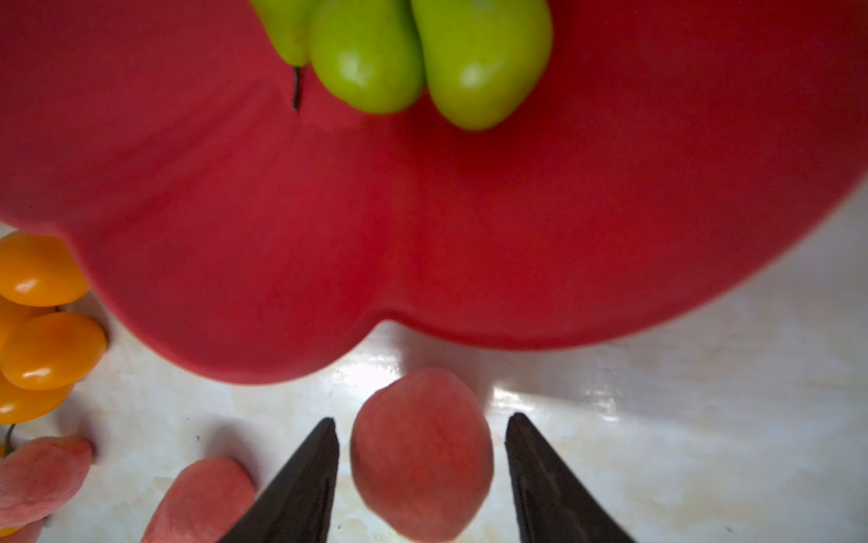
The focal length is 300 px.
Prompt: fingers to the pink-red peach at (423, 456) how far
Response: 1.5 centimeters.

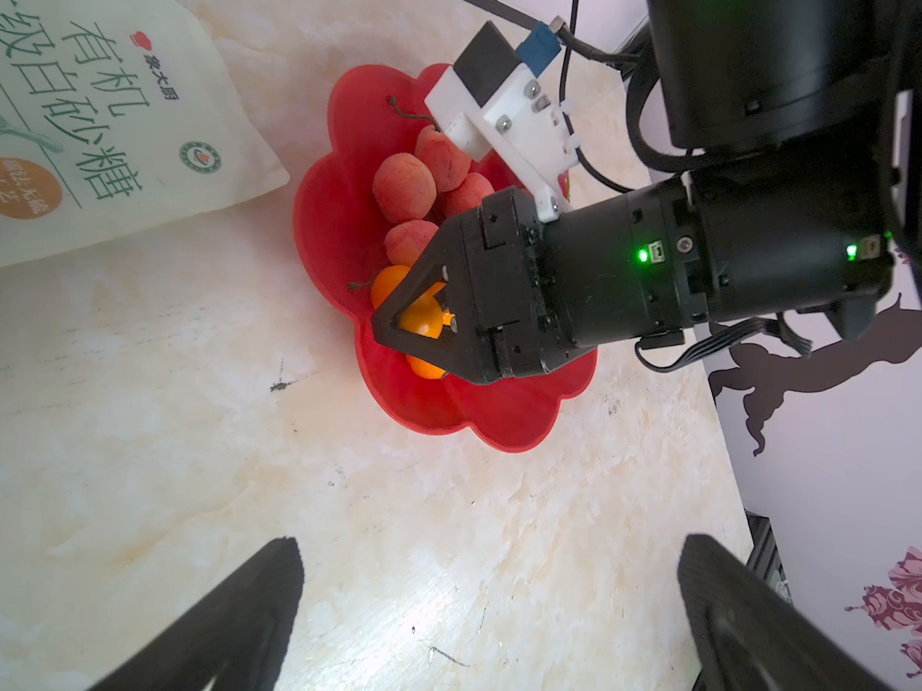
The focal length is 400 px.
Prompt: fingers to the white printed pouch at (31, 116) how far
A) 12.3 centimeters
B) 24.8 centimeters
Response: B

